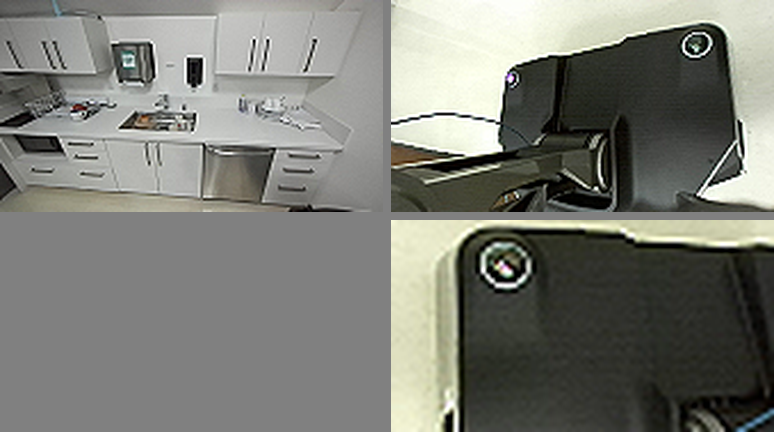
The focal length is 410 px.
Q: Give the depth of pixel <550, 402> relative to the camera. Answer in cm.
A: Estimated at 46.6 cm.
Q: Hey, which is nearer the camera, pixel <731, 231> or pixel <623, 267>?
A: Pixel <623, 267> is closer.
Q: Camera distance of pixel <519, 348>? Answer in cm.
A: Roughly 47.8 cm from the viewpoint.
